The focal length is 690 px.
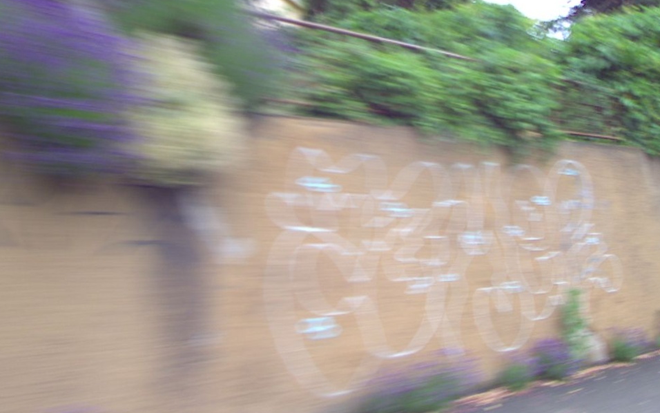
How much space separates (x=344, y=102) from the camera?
5.32 meters

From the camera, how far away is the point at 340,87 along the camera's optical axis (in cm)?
591

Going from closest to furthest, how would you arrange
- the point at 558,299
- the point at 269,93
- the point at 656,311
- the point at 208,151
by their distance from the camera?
1. the point at 208,151
2. the point at 269,93
3. the point at 558,299
4. the point at 656,311

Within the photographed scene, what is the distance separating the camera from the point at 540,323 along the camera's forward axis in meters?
6.72

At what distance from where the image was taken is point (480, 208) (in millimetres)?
6280

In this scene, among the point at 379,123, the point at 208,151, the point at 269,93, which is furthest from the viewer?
the point at 379,123

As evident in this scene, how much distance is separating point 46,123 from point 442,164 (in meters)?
3.58

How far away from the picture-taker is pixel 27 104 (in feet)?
10.9

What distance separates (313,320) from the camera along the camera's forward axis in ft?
15.6

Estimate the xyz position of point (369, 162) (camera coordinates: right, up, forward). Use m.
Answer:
(0.30, 0.32, 5.35)

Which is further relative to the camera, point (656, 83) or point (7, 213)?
point (656, 83)

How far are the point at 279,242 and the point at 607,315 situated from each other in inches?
184

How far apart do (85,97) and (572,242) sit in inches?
220

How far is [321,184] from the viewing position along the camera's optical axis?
498cm

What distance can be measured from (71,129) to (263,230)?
5.06 feet

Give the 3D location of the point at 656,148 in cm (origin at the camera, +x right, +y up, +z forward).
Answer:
(416, 70, 893)

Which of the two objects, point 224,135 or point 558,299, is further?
point 558,299

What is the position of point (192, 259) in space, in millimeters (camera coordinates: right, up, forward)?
(-845, -315, 4184)

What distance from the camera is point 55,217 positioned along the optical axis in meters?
3.64

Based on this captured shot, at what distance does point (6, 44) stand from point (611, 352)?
22.3 feet

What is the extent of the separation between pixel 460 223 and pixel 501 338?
3.73 feet

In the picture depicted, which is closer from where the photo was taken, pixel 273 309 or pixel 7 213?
pixel 7 213

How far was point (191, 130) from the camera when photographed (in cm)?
394
